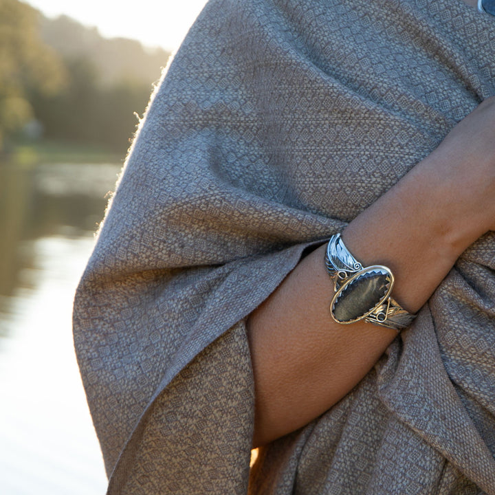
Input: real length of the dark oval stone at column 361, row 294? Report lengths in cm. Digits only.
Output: 3.8
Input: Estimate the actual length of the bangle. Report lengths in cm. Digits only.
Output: 6.0
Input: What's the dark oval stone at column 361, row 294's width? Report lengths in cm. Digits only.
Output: 2.0
